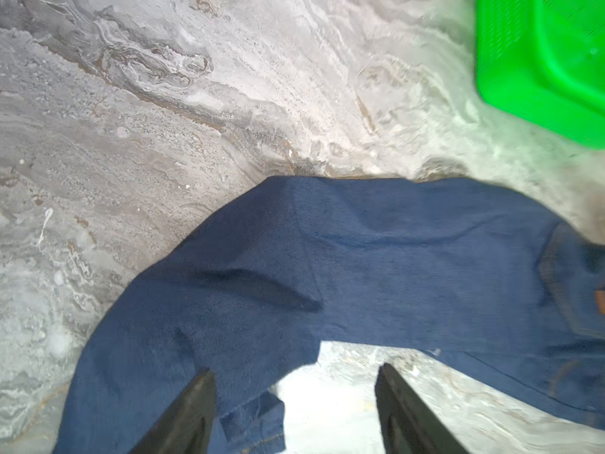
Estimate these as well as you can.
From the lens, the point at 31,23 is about 0.216 metres away.
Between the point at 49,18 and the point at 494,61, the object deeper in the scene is the point at 494,61.
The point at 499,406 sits 0.338 metres from the camera.
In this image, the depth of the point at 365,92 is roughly 0.325 metres.
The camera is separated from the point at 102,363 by 0.190 metres.
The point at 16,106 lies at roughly 0.205 metres from the camera.
